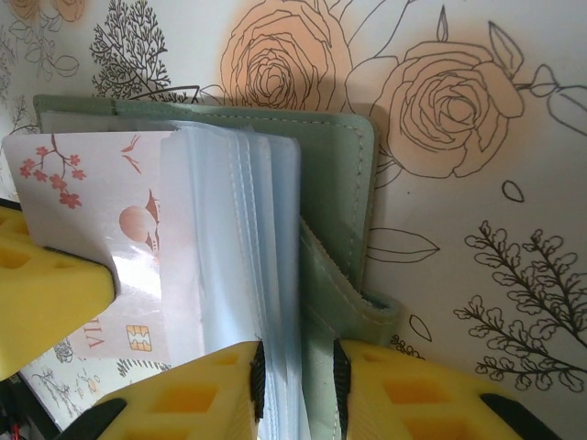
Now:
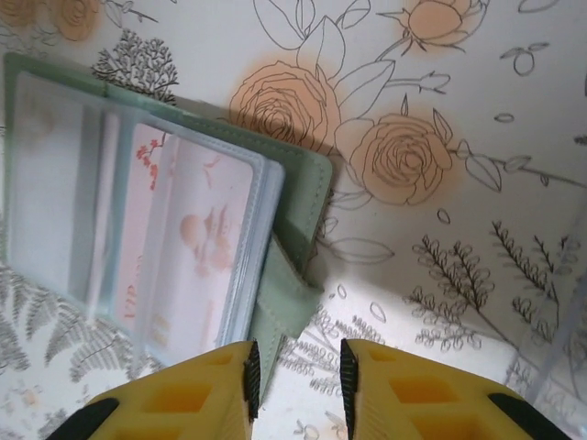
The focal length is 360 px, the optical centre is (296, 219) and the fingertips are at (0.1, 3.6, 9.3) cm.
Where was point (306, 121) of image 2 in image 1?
[309, 73]
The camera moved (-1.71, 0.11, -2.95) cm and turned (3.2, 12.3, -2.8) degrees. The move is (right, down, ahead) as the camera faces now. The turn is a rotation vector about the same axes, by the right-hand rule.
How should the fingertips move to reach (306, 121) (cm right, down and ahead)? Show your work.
Same point in image 1: (309, 73)
Lens distortion: small
Without the rotation = (309, 73) rotated by (-3.2, -12.3, 2.8) degrees = (238, 93)
Disparity in x = 238 − 306 = -68 px
Pixels from centre = 238 − 296 = -58 px
Depth = (focal length × move right − pixels from centre × move ahead) ÷ disparity = (360 × (-1.71) − (-58) × (-2.95)) ÷ (-68) = (-615.6 − 171.1) ÷ (-68) = -786.7 ÷ (-68) = 11.6 cm
Right of the camera = (x − centre x) × depth ÷ focal length = (306 − 296) × 11.6 ÷ 360 = 0.3 cm
Down from the camera = (y − centre y) × depth ÷ focal length = (121 − 219) × 11.6 ÷ 360 = -3.2 cm
Offset = (right, down, depth) − fingertips = (0.3, -3.2, 11.6) − (0.1, 3.6, 9.3) = (0.2, -6.8, 2.3) cm
Between the fingers? no
